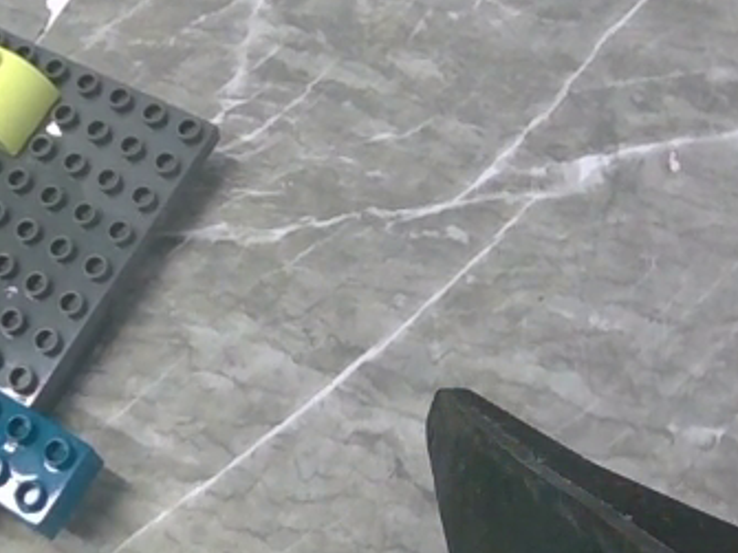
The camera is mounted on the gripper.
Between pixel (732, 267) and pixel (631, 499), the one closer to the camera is pixel (631, 499).
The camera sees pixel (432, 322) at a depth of 35.4 centimetres.
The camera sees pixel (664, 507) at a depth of 10.4 centimetres.
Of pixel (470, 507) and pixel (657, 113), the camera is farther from pixel (657, 113).
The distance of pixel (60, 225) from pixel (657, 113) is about 23.0 centimetres.
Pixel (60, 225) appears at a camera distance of 34.3 centimetres.
